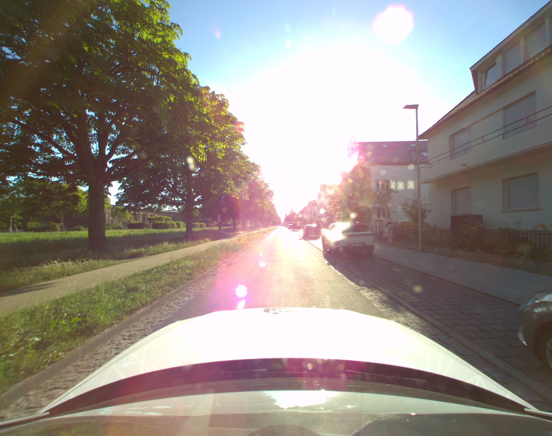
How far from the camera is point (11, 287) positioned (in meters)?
5.22

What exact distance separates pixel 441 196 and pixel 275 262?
1128cm

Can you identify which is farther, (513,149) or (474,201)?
(474,201)

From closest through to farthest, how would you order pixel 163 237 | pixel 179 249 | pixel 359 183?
pixel 179 249, pixel 163 237, pixel 359 183

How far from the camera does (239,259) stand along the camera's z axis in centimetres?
1063

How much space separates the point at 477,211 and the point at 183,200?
2063cm

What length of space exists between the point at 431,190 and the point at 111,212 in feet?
209

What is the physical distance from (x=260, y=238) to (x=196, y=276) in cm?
1912

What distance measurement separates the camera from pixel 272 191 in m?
47.7

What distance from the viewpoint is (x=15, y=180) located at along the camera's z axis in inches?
385

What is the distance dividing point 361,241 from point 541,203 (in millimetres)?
6486

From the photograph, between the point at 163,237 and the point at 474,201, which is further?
the point at 163,237

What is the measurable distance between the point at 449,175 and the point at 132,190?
1934cm

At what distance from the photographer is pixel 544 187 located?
812cm

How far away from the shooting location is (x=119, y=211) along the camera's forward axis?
1635 centimetres

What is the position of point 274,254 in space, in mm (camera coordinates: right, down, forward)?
(-96, 1902, 11684)

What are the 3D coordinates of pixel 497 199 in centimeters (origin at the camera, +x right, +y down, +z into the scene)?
(994, -83, 990)

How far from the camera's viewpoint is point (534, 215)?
8424 millimetres

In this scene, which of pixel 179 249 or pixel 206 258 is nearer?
pixel 206 258

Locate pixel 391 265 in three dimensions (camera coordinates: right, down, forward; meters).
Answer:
(4.23, 1.71, 8.10)

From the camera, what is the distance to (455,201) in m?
12.5

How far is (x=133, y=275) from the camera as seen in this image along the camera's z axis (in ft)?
19.6

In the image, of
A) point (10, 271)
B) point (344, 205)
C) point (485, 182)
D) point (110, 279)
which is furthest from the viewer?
point (344, 205)
